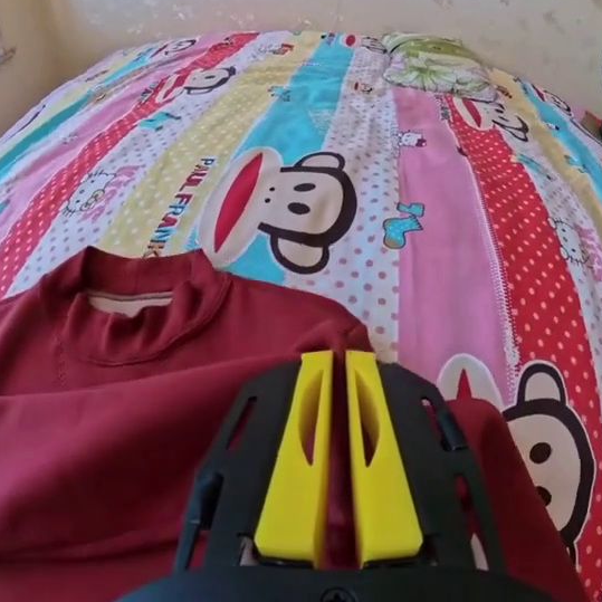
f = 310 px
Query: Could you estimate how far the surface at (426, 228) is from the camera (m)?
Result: 0.340 m
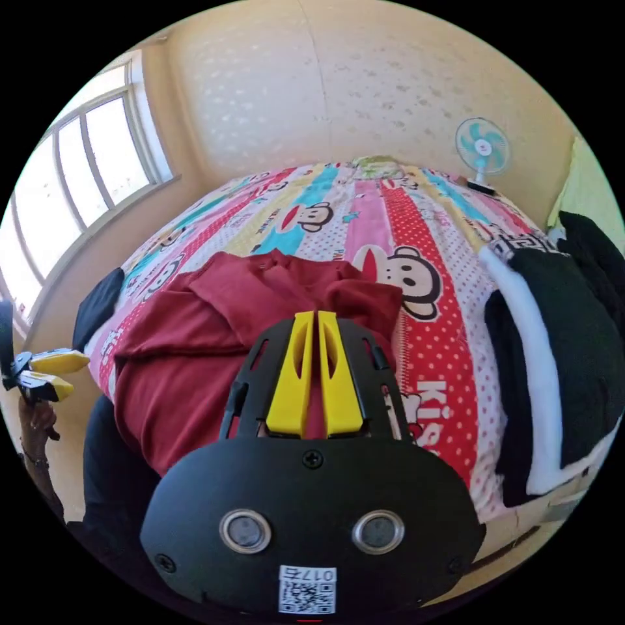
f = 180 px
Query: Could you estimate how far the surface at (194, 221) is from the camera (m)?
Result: 0.727 m
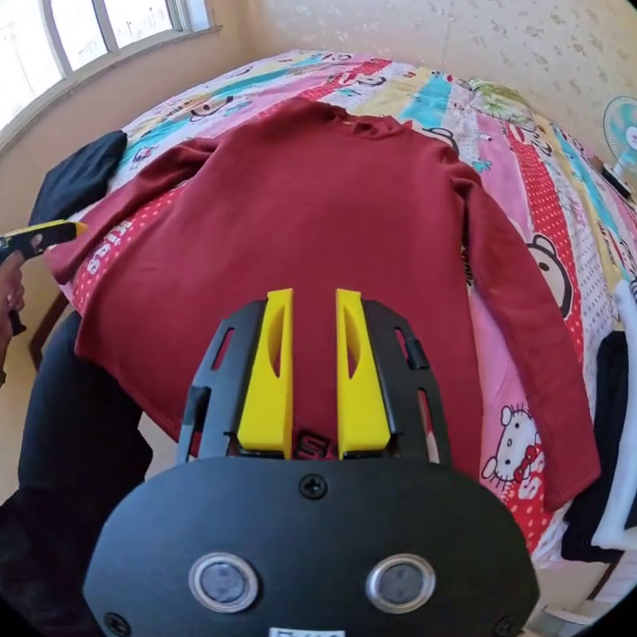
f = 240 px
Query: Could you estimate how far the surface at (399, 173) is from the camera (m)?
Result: 0.349 m
